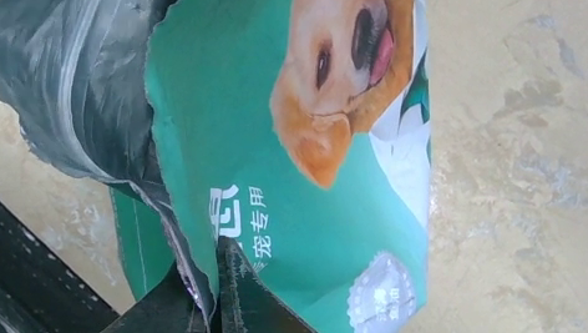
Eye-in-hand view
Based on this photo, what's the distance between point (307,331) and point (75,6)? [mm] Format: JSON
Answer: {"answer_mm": 73}
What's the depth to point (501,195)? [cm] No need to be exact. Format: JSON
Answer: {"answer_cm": 50}
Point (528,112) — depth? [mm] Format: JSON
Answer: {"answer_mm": 524}
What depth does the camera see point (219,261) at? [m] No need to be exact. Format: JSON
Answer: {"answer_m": 0.12}
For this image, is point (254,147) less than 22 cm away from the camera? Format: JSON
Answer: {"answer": true}
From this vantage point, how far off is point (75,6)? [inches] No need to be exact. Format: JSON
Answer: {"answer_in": 4}
